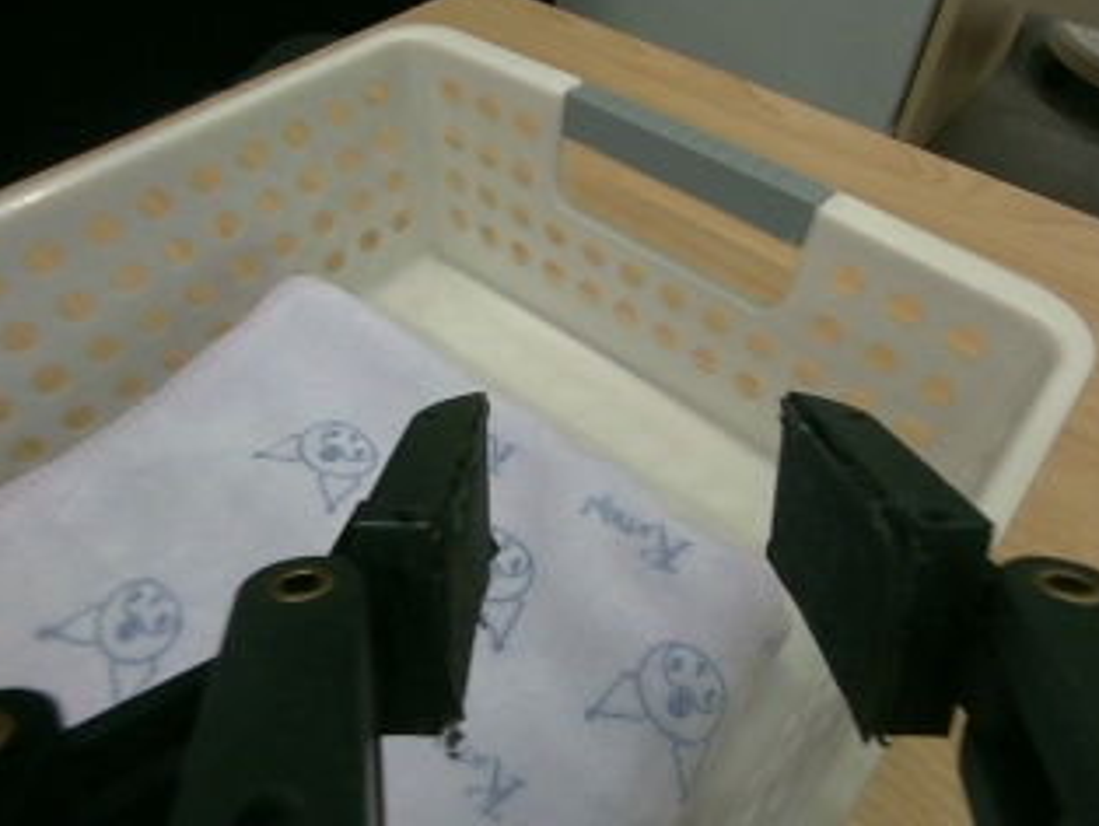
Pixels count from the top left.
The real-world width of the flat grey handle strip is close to 15 mm.
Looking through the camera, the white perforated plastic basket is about 169 mm away.
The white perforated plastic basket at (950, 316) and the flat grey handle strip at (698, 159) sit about 71 mm from each other.
